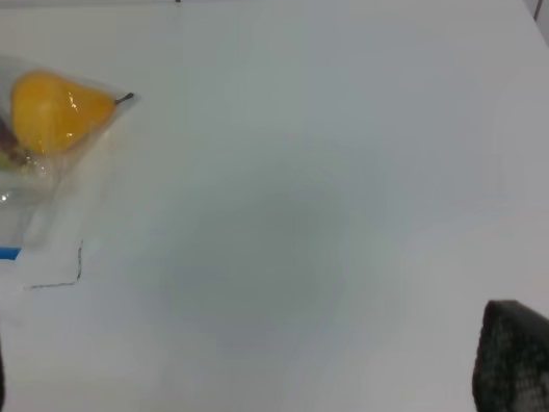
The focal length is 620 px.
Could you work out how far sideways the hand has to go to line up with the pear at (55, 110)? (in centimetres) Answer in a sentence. Centering the tool tip on the pear at (55, 110) calls for a sideways translation of 13.7 centimetres left.
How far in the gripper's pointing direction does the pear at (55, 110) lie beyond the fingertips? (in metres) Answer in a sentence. Along the tool axis, the pear at (55, 110) sits beyond the tool tip by 0.416 metres.
